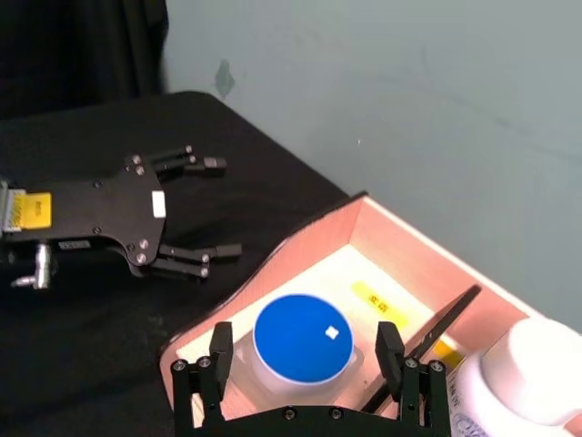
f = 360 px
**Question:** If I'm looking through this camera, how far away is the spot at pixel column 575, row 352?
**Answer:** 13.7cm

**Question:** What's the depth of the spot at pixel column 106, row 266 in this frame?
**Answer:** 37.9cm

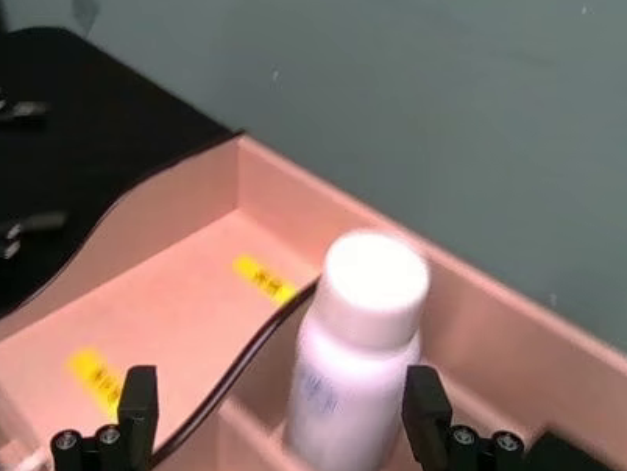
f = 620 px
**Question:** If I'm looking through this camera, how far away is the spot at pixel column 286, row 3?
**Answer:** 50.5cm

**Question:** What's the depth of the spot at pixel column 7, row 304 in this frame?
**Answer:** 41.4cm

